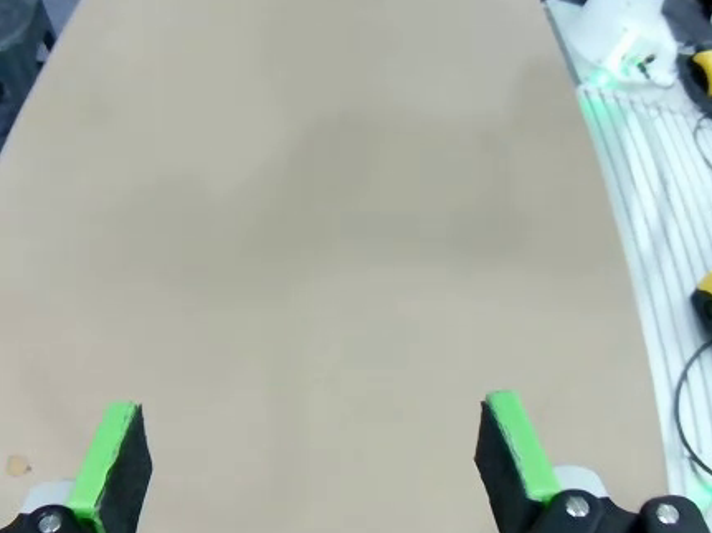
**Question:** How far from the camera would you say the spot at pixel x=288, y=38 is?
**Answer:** 24.5 in

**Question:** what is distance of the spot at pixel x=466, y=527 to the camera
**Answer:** 15.3 in

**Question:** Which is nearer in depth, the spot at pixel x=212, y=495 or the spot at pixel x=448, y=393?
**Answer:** The spot at pixel x=212, y=495

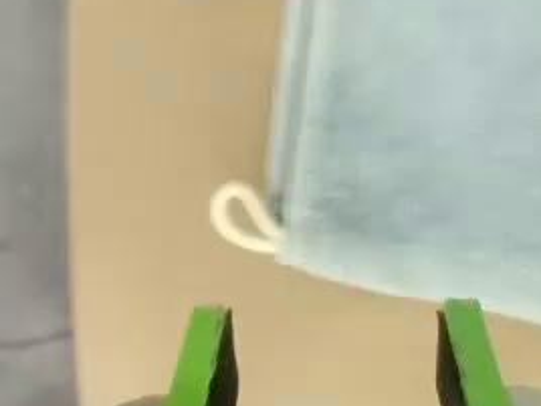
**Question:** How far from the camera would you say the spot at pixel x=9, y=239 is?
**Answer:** 58.4 in

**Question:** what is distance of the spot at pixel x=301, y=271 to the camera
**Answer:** 12.0 in

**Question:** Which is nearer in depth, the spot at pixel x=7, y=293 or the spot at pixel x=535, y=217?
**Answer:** The spot at pixel x=535, y=217

